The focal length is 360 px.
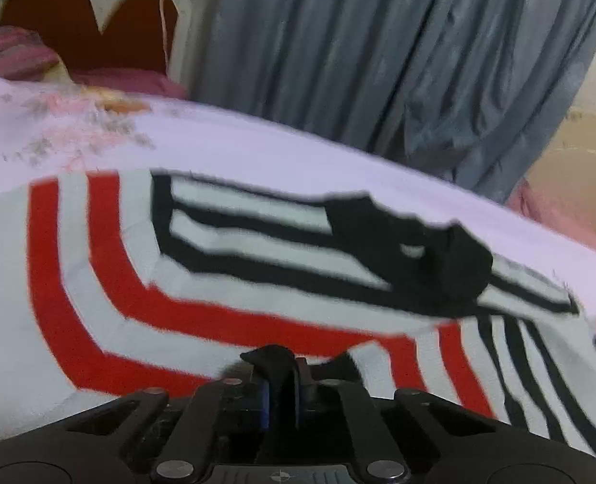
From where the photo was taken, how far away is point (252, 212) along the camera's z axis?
23.7 cm

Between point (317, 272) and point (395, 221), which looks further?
point (395, 221)

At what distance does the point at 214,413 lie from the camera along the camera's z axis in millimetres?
77

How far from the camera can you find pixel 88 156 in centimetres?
24.3

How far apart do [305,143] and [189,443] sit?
34.0 centimetres

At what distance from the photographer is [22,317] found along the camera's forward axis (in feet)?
0.414

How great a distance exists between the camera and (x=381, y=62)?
1234 millimetres

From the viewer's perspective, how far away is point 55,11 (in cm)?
105.5

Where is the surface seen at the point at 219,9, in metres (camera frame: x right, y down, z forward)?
(-0.278, -0.883, 1.124)

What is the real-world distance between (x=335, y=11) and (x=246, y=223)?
4.125ft

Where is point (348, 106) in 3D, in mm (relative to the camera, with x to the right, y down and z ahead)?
(204, -544, 1356)

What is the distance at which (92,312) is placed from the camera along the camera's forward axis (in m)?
0.143

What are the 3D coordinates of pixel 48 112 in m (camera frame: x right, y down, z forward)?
(-0.244, -0.137, 0.278)

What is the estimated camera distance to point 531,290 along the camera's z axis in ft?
0.927

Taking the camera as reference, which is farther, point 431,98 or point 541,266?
point 431,98

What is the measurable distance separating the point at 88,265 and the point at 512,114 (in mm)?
1550

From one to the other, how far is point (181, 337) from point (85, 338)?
44mm

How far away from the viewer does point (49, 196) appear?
180mm

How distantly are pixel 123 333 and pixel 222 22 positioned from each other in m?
1.355

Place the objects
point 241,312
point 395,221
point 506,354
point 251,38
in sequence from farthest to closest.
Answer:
point 251,38
point 395,221
point 506,354
point 241,312

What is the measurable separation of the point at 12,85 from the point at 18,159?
0.198 m

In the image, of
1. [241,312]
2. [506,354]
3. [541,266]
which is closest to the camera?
[241,312]

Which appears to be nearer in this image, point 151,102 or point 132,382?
point 132,382
